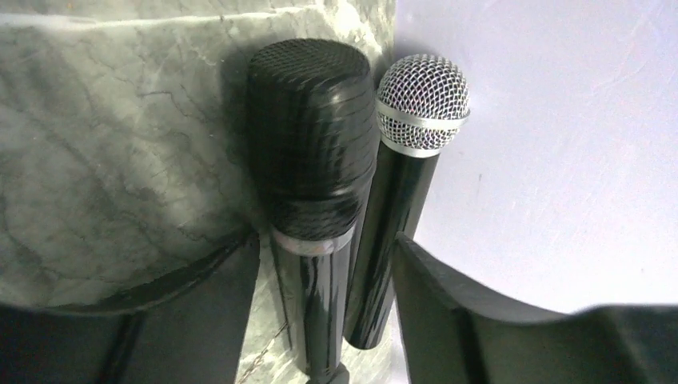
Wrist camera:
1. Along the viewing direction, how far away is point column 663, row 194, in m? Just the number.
0.177
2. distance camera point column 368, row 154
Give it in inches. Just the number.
4.4
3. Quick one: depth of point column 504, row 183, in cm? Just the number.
22.7
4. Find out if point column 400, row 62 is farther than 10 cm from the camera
Yes.
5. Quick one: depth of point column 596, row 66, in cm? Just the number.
15.5
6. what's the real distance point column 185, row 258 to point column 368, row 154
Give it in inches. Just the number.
2.9
